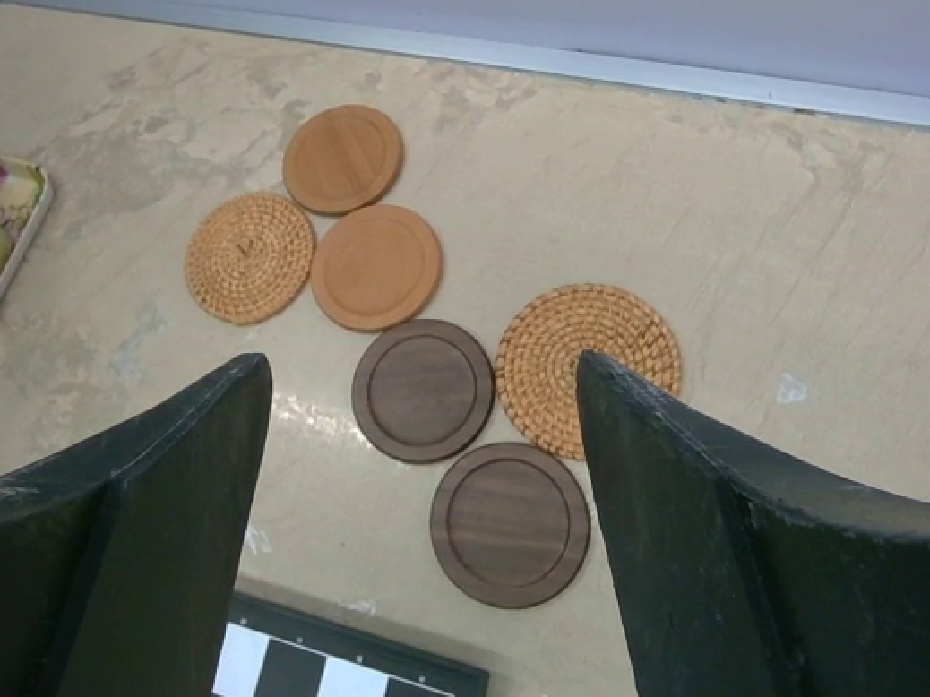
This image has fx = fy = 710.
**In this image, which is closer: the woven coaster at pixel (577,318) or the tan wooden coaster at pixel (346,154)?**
The woven coaster.

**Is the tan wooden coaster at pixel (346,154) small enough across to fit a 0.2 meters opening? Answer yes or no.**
Yes.

